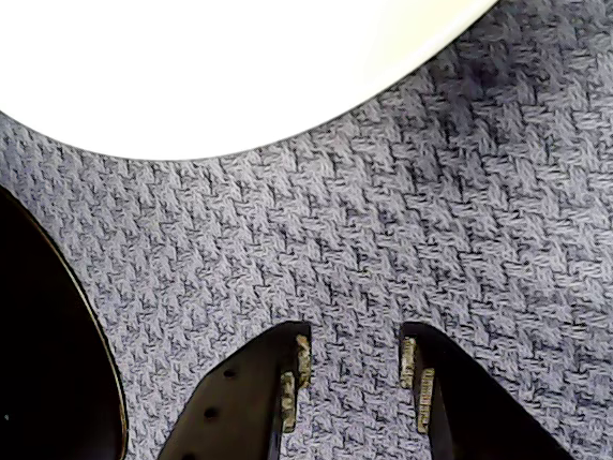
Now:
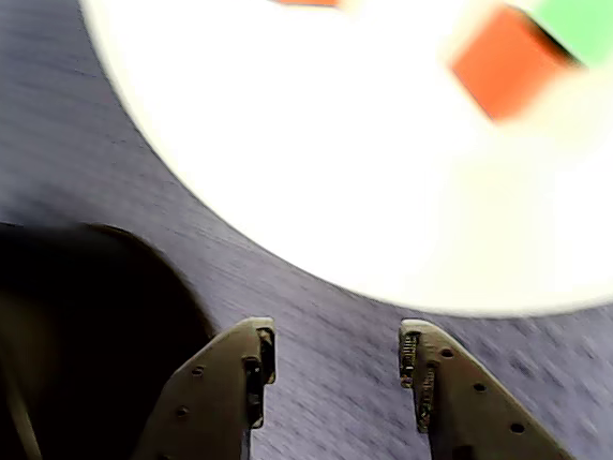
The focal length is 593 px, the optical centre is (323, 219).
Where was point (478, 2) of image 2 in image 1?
out of view
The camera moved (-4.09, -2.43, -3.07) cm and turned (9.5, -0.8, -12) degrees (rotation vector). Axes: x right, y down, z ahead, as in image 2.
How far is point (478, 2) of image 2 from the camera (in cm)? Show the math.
Same point in image 1: out of view, so can't triangulate
Estimated depth ≈ 15.1 cm
